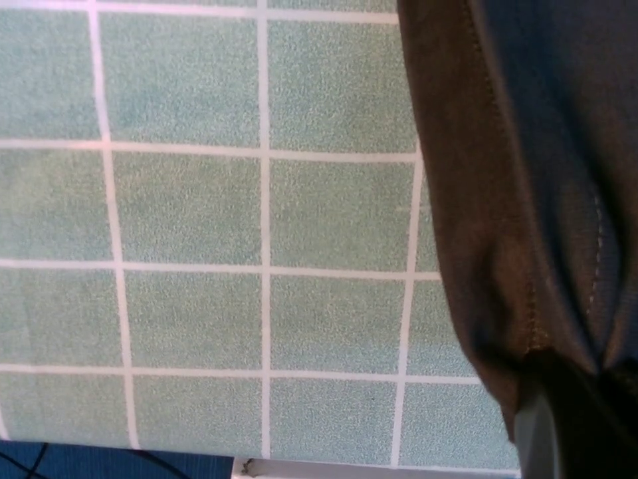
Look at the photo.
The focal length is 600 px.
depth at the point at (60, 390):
0.221 metres
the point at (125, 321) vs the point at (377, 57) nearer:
the point at (377, 57)
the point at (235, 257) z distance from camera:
0.201 metres
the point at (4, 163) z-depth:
0.191 metres
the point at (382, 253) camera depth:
0.199 metres
